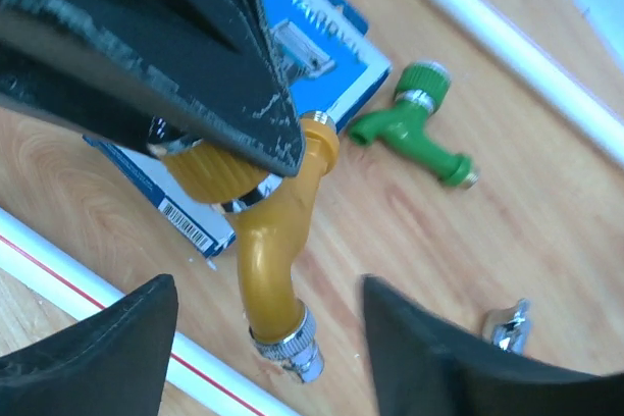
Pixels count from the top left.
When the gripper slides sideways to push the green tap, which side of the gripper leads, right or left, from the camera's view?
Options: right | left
right
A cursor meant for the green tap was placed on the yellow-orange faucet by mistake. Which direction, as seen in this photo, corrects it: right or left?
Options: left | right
right
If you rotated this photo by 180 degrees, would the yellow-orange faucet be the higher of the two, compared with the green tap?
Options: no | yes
yes
